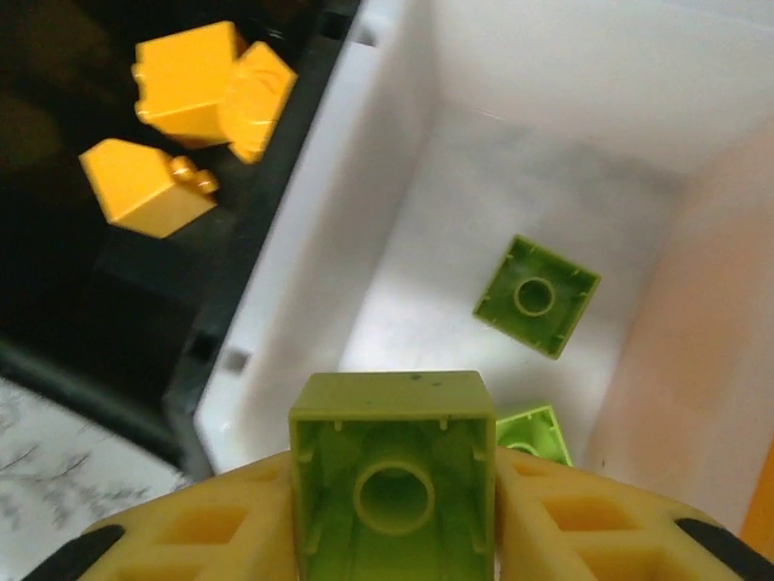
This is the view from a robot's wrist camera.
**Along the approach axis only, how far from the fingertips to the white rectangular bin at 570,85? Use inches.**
about 3.5 in

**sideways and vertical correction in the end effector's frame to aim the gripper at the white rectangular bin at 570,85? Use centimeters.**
5.5 cm to the right and 6.8 cm up

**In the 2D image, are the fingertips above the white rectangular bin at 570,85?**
no

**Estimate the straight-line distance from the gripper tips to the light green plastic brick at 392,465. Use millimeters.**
about 21 mm

